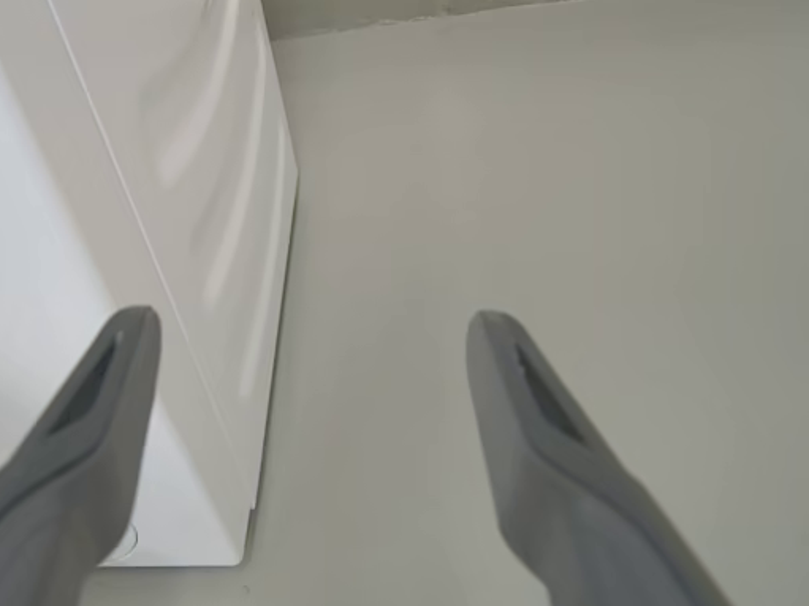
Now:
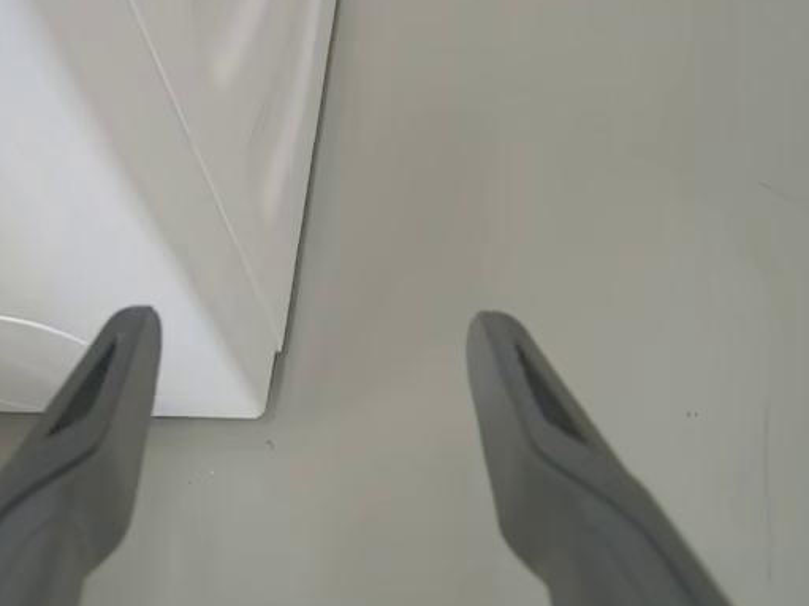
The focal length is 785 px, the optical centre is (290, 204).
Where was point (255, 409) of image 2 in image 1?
[234, 556]
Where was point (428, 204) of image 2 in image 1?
[371, 384]
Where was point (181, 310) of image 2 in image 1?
[179, 473]
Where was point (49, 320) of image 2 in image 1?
hidden
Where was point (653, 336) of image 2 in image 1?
hidden
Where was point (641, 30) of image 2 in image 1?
[535, 239]
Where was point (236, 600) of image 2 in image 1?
out of view
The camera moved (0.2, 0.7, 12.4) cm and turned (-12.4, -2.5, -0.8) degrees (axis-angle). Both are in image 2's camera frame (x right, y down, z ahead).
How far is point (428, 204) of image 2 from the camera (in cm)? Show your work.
In image 1: (371, 384)
Lens distortion: small
With the camera's turn undone = (371, 384) rotated by (12.4, 2.5, 0.8) degrees = (402, 213)
Shift in x = 402 - 428 = -26 px
Pixels from centre = 402 - 290 = 112 px
Depth = (focal length * move right - pixels from centre * move ahead) / shift = (785 * 0.2 - 112 * 12.4) / (-26) = (157 - 1388.8) / (-26) = -1231.8 / (-26) = 47.4 cm
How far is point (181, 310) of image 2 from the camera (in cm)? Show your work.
In image 1: (179, 473)
Lens distortion: small
With the camera's turn undone = (179, 473) rotated by (12.4, 2.5, 0.8) degrees = (216, 292)
Shift in x = 216 - 181 = 35 px
Pixels from centre = 216 - 290 = -74 px
Depth = (focal length * move right - pixels from centre * move ahead) / shift = (785 * 0.2 - (-74) * 12.4) / 35 = (157 - (-917.6)) / 35 = 1074.6 / 35 = 30.7 cm
